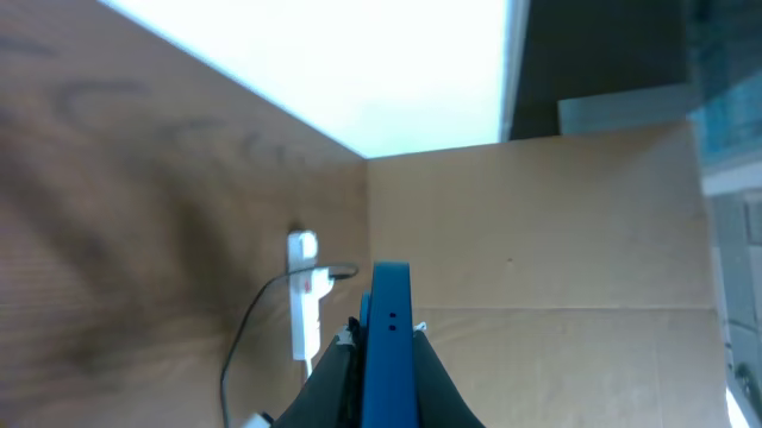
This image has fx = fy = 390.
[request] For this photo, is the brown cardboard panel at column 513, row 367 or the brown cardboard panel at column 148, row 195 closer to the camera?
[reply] brown cardboard panel at column 148, row 195
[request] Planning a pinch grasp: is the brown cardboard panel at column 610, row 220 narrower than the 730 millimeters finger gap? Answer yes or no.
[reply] yes
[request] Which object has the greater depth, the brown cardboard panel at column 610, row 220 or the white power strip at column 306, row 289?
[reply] brown cardboard panel
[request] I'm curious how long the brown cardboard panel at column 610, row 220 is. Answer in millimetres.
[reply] 761
